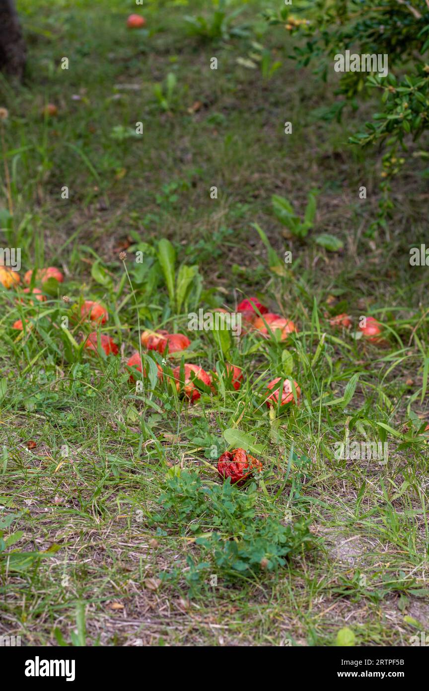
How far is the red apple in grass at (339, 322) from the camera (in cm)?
325.6
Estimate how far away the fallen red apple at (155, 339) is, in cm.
293.0
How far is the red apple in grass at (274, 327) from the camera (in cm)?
308.8
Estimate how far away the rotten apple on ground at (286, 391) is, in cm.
255.3
